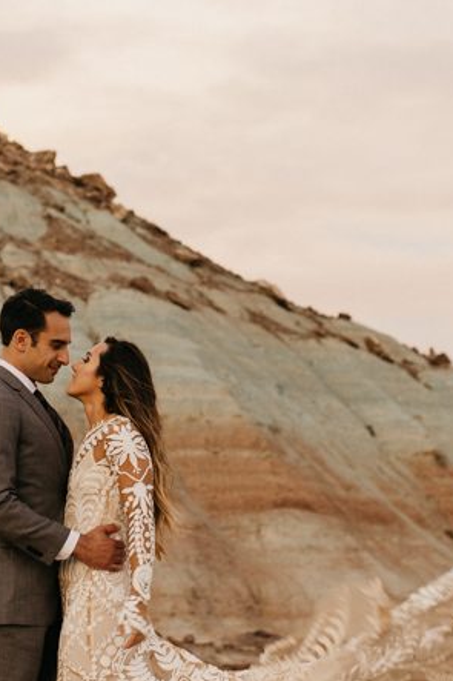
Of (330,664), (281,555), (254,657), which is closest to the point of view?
(330,664)

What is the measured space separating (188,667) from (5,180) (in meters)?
28.0

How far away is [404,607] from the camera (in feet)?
22.8

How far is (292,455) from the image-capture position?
28655 millimetres

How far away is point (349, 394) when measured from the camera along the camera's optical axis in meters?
33.9

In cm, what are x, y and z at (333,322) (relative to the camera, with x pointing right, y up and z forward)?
(218, 37, 3808)

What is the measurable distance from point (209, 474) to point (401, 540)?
11.4 ft

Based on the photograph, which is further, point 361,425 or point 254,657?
point 361,425

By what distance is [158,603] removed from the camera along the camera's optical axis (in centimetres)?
2427

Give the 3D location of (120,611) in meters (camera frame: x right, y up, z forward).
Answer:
(-0.40, -1.03, 7.12)

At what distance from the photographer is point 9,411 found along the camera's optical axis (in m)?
7.26

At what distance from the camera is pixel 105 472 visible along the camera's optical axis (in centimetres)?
726

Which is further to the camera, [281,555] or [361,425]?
[361,425]

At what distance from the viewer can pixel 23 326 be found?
7.44m

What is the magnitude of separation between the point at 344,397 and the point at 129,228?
18.3 feet

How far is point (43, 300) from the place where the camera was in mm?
7452

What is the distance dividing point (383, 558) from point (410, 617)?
21233 mm

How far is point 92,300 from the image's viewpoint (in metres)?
30.5

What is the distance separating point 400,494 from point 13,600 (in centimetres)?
2430

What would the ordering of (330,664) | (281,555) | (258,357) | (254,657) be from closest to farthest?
(330,664), (254,657), (281,555), (258,357)

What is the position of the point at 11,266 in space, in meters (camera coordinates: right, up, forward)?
(-3.62, 1.24, 31.40)

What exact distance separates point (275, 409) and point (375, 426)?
3678mm
